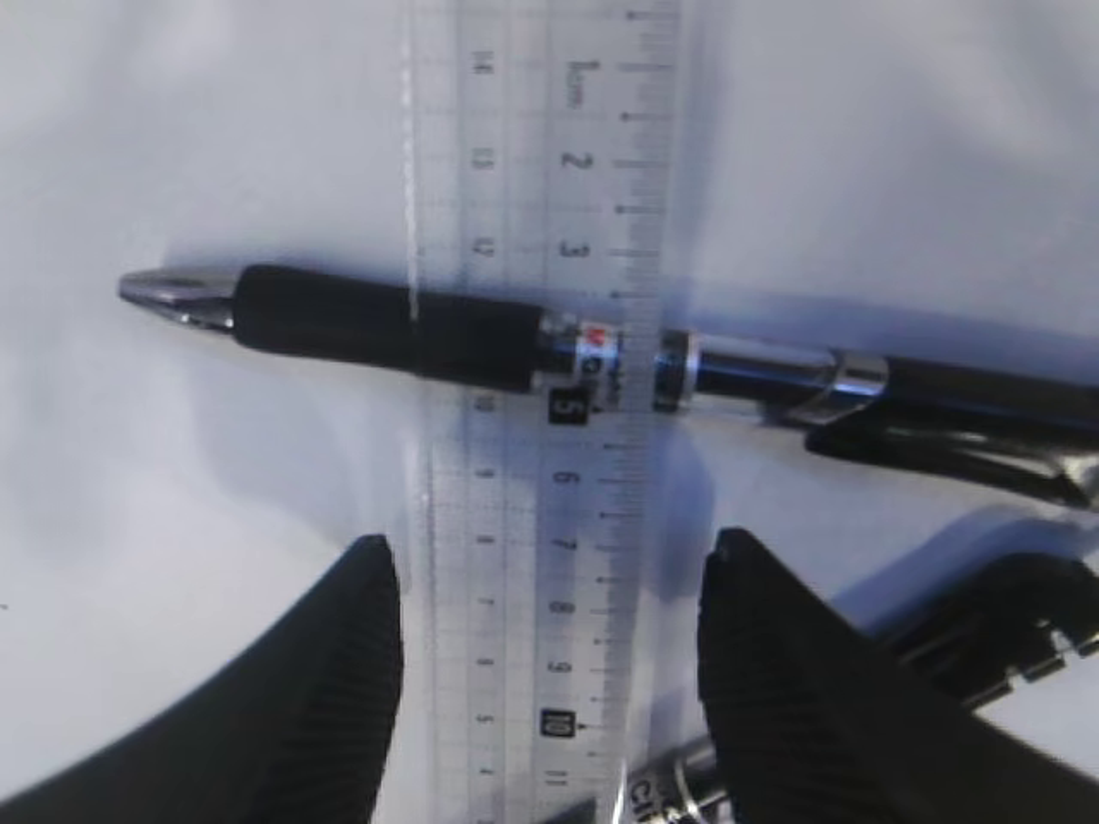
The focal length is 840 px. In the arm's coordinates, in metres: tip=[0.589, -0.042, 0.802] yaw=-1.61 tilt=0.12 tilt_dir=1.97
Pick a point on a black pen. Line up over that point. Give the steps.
Black pen: at (517, 337)
Going straight down, the gripper lands at: (544, 553)
Error right in the image ≈ -0.004 m
Error up in the image ≈ 0.034 m
Image right, in the arm's axes = (cos(yaw), sin(yaw)) = (cos(-1.61), sin(-1.61)) = (-0.039, -0.999)
Image up, in the arm's axes = (-sin(yaw), cos(yaw)) = (0.999, -0.039)
Move = error right · image right + error up · image up = -0.004 · (-0.039, -0.999) + 0.034 · (0.999, -0.039) = (0.034, 0.003) m
New position = tip + move = (0.589, -0.042) + (0.034, 0.003) = (0.623, -0.039) m
Length of the move = √(0.034² + 0.003²) = 0.034 m
Lined up to begin with (within 0.02 m)? 0.034 ≥ 0.02, so no
